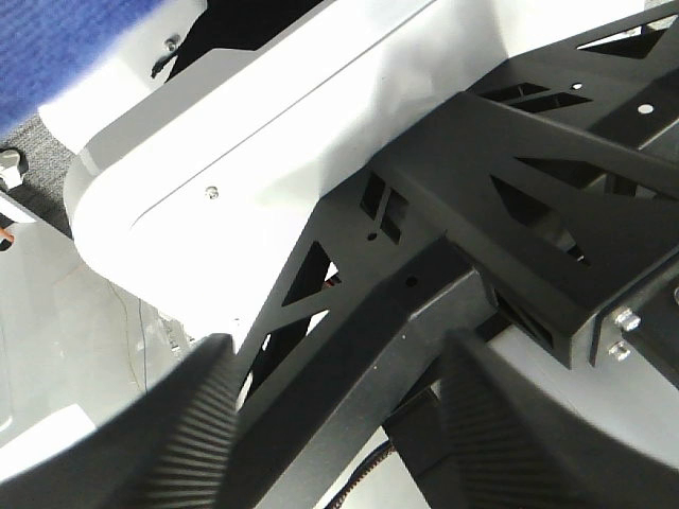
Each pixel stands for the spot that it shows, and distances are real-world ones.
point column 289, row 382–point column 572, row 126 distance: 0.208 meters
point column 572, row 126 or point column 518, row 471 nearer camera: Point column 518, row 471
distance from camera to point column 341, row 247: 0.334 meters
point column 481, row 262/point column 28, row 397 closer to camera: Point column 481, row 262
